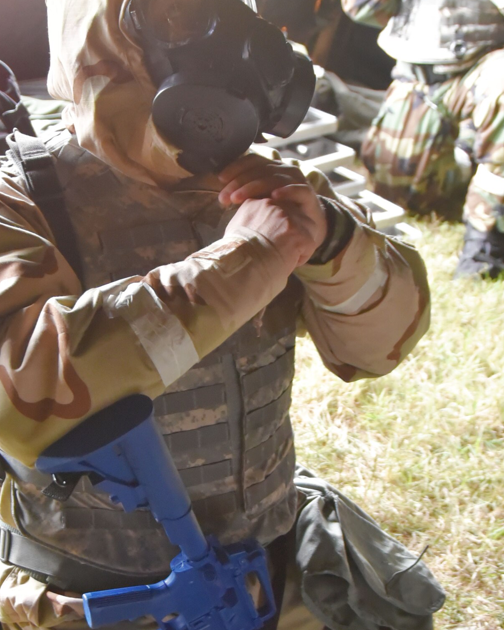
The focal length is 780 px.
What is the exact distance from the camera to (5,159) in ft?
4.10

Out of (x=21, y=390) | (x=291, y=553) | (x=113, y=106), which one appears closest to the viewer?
(x=21, y=390)

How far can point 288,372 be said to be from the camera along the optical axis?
1.34 meters

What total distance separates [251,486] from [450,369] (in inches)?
61.2

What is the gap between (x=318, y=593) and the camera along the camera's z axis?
4.57 feet

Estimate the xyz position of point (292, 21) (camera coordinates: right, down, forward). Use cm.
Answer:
(20, -145, 383)

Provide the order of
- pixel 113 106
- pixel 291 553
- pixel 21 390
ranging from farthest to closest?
pixel 291 553 > pixel 113 106 > pixel 21 390

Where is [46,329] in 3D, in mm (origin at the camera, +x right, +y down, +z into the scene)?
(-249, 17, 944)

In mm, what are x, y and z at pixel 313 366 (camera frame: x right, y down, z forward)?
(208, 173, 2668)

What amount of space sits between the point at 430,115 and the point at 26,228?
2.84 meters

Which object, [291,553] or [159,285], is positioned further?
[291,553]

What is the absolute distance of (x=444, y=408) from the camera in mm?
2523

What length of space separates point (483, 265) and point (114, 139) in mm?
2439

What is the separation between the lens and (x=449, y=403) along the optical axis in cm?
254

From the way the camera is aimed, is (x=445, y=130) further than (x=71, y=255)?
Yes

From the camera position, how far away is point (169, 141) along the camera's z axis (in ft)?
3.48

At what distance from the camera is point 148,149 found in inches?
43.8

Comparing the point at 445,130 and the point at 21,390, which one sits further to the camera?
the point at 445,130

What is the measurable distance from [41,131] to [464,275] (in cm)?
186

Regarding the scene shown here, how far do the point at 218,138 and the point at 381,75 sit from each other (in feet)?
11.8

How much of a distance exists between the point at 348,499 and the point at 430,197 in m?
2.44

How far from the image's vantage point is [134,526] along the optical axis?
122cm

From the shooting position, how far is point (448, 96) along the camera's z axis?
137 inches
